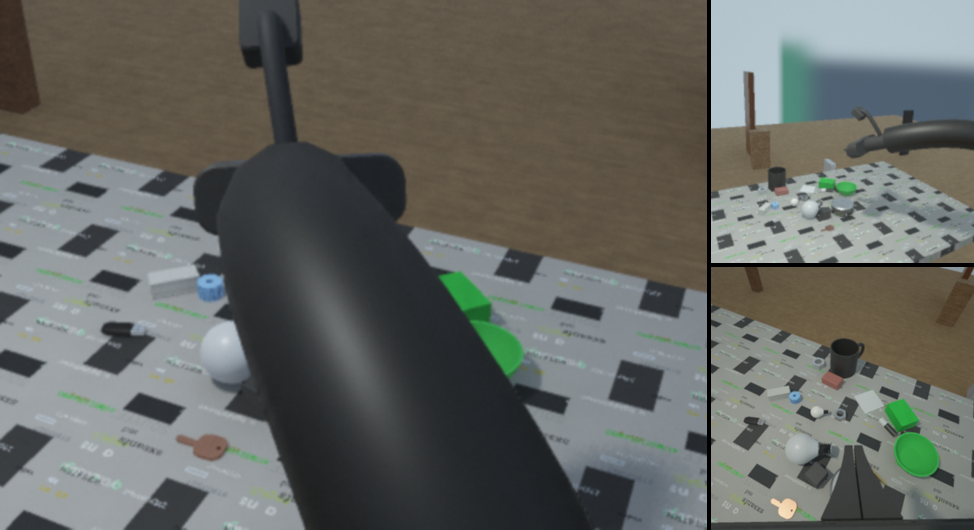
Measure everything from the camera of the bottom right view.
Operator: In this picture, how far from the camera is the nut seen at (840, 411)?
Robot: 43 centimetres
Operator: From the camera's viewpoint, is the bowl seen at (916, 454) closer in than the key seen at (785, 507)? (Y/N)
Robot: N
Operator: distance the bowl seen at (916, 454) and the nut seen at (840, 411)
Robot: 19 centimetres
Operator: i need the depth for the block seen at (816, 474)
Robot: 32 centimetres
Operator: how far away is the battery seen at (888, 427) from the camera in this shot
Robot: 41 centimetres
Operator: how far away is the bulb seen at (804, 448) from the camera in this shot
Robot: 33 centimetres
